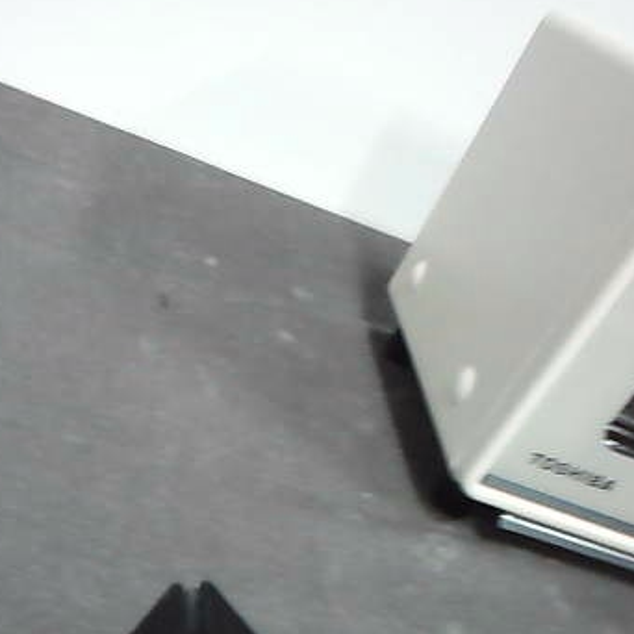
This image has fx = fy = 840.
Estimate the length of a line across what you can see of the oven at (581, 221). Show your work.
Real size ~ 24.7 cm
Edges: (581, 30), (581, 553)
Size in the image = 553 - 30 = 523 px
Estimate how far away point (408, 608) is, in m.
0.339
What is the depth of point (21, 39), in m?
0.669
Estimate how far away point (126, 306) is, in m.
0.456
